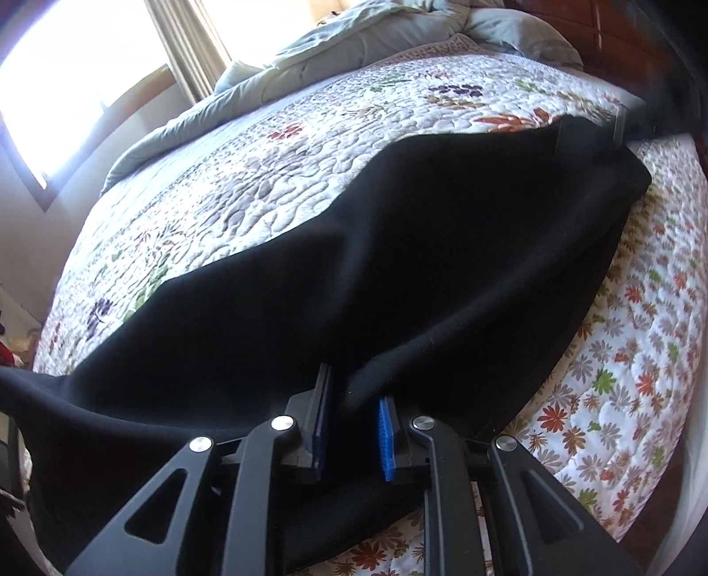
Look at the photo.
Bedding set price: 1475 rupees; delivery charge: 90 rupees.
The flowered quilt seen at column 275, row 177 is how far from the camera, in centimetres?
25.2 centimeters
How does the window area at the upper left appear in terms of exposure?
The window area is very bright and overexposed.
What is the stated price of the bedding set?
1475 rupees
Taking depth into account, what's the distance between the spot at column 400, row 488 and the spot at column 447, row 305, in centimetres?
8.1 centimeters
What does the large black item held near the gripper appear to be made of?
Soft fabric
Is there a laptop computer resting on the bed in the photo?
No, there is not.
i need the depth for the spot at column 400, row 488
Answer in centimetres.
8.6 centimeters
